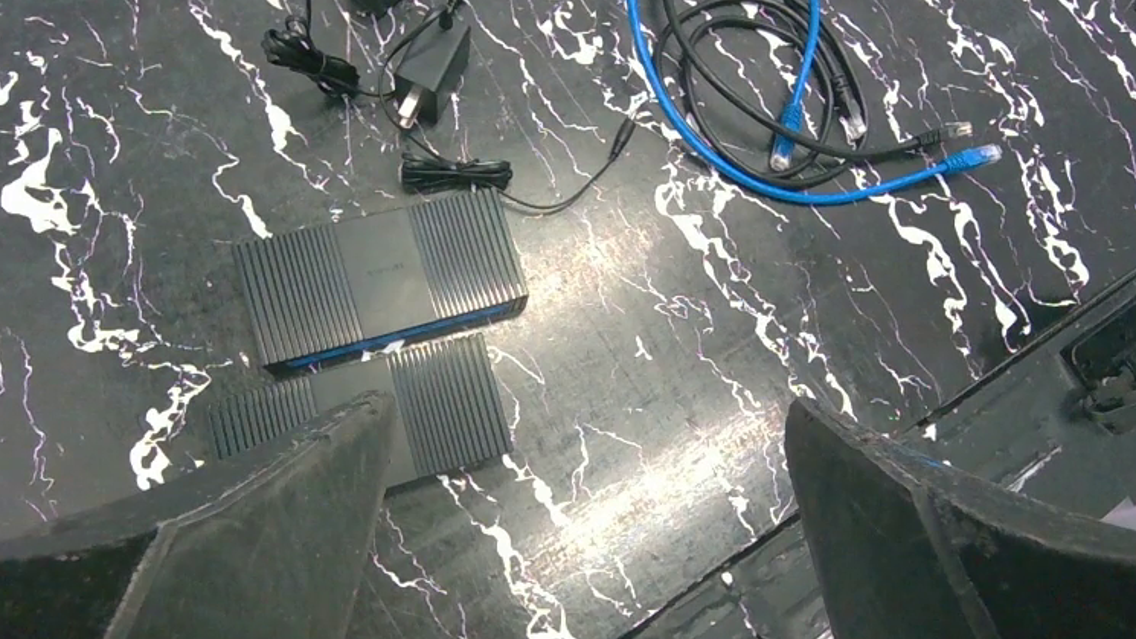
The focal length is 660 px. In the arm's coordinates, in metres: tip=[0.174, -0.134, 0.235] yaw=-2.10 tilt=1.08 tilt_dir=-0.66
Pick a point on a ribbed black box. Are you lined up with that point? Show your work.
Ribbed black box: at (406, 273)
Going straight down, the gripper lands at: (499, 435)
Error right in the image ≈ -0.050 m
Error up in the image ≈ 0.083 m
Image right, in the arm's axes = (cos(yaw), sin(yaw)) = (cos(-2.10), sin(-2.10)) = (-0.505, -0.863)
Image up, in the arm's axes = (-sin(yaw), cos(yaw)) = (0.863, -0.505)
Move = error right × image right + error up × image up = -0.050 × (-0.505, -0.863) + 0.083 × (0.863, -0.505) = (0.097, 0.001) m
New position = tip + move = (0.174, -0.134) + (0.097, 0.001) = (0.271, -0.133) m
Distance to move = √(0.097² + 0.001²) = 0.097 m
Lined up (within 0.02 m)? 0.097 ≥ 0.02, so no
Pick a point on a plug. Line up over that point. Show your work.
Plug: at (432, 64)
Going straight down, the gripper lands at: (499, 435)
Error right in the image ≈ -0.042 m
Error up in the image ≈ 0.201 m
Image right, in the arm's axes = (cos(yaw), sin(yaw)) = (cos(-2.10), sin(-2.10)) = (-0.505, -0.863)
Image up, in the arm's axes = (-sin(yaw), cos(yaw)) = (0.863, -0.505)
Move = error right × image right + error up × image up = -0.042 × (-0.505, -0.863) + 0.201 × (0.863, -0.505) = (0.195, -0.065) m
New position = tip + move = (0.174, -0.134) + (0.195, -0.065) = (0.369, -0.199) m
Distance to move = √(0.195² + (-0.065)²) = 0.206 m
Lined up before moving (within 0.02 m)? 0.206 ≥ 0.02, so no
